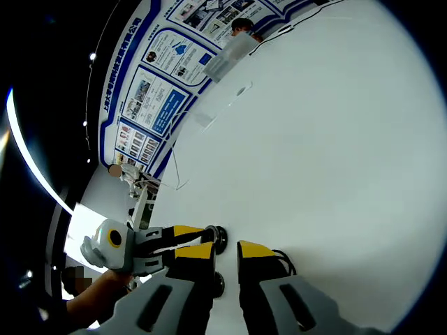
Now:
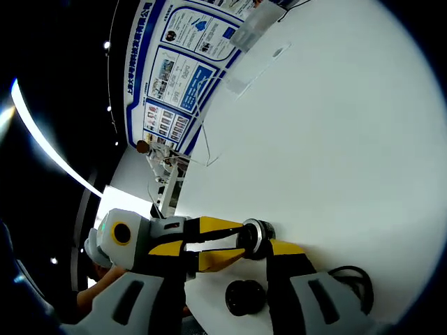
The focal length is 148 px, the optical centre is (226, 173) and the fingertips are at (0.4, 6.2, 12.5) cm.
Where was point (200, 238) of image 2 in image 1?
[174, 242]
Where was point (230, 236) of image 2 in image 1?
[195, 239]
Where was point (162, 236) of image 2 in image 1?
[145, 242]
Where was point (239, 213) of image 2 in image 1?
[203, 224]
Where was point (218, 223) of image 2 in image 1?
[187, 229]
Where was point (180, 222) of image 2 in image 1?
[159, 231]
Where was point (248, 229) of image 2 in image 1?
[208, 232]
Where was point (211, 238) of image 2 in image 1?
[182, 242]
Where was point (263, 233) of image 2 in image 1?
[218, 234]
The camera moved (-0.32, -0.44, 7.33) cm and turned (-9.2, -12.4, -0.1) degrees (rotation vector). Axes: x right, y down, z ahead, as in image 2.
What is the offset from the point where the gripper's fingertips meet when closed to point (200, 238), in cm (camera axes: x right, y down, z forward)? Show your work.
In image 1: (174, 242)
Lens distortion: too large to triangulate
Estimated depth: about 15.0 cm
Right of the camera: about -2.8 cm
Down from the camera: about 7.2 cm
Offset = (right, down, depth) - fingertips = (-2.8, 7.2, 15.0) - (0.4, 6.2, 12.5) = (-3.2, 1.0, 2.5) cm
Would the fingertips close on that exact spot? no
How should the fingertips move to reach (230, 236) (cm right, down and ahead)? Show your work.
In image 1: (195, 239)
Lens distortion: too large to triangulate
Estimated depth: about 19.5 cm
Right of the camera: about 0.5 cm
Down from the camera: about 9.0 cm
Offset = (right, down, depth) - fingertips = (0.5, 9.0, 19.5) - (0.4, 6.2, 12.5) = (0.1, 2.8, 7.0) cm
Would the fingertips close on that exact spot? no
